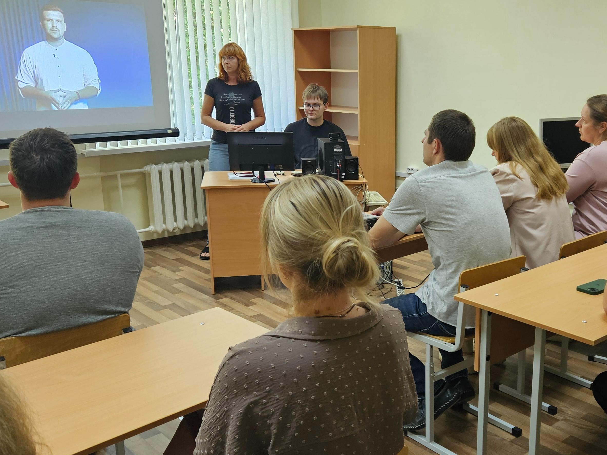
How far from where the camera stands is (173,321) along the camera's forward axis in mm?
2029

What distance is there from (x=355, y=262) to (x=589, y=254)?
6.08 ft

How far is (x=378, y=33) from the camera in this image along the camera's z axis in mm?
5676

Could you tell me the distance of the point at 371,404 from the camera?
3.88 ft

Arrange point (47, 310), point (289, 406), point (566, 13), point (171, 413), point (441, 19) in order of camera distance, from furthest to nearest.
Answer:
point (441, 19) > point (566, 13) > point (47, 310) > point (171, 413) > point (289, 406)

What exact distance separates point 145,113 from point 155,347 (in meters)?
4.01

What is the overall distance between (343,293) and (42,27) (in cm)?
453

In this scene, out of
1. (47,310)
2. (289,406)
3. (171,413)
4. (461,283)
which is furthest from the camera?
(461,283)

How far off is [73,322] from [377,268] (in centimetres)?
113

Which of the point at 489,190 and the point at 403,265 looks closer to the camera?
the point at 489,190

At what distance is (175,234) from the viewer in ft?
20.1

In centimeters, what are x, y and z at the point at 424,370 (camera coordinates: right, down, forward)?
(55, 65, 276)

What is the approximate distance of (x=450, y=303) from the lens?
244 cm

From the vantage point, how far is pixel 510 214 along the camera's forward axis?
294cm

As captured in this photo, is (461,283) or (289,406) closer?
(289,406)

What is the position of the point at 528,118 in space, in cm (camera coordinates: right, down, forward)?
(177, -86, 478)

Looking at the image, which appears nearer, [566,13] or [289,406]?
[289,406]

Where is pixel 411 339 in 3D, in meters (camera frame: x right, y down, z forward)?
(0.59, 0.61, 3.33)

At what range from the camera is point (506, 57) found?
15.9ft

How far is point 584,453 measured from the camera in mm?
2392

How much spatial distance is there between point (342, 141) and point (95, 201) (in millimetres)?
2533

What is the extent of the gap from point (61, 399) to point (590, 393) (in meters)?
2.41

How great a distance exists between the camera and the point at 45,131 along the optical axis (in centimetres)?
213
